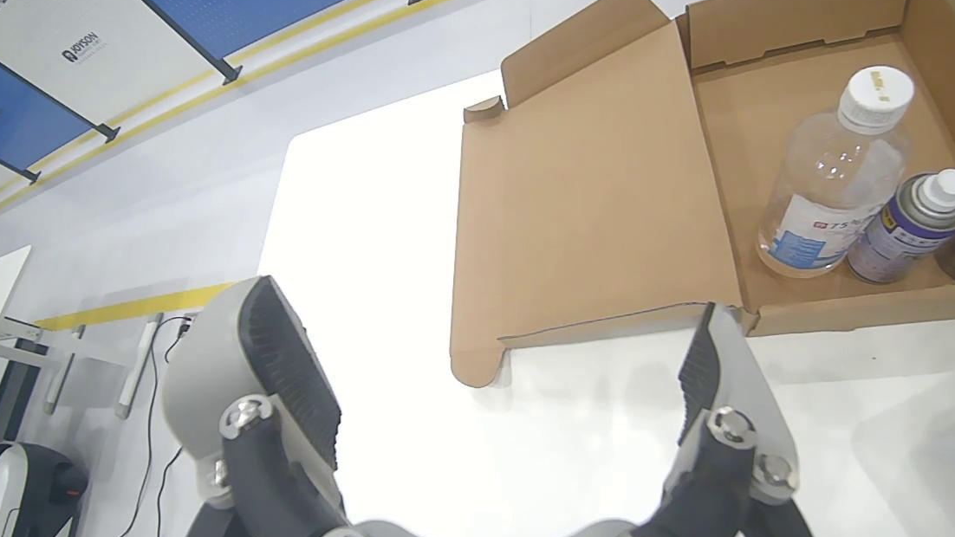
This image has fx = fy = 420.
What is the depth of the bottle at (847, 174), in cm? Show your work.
Real size ≈ 6.1 cm
Edge pixels: (786, 153), (893, 190)
Size in the image = √((893 - 786)² + (190 - 153)²) = 113 px
Depth = focal length × real size / size in the image = 420 × 6.1 / 113 = 22.7 cm
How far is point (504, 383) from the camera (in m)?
0.40
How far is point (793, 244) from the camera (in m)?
0.30
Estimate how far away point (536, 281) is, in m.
0.40
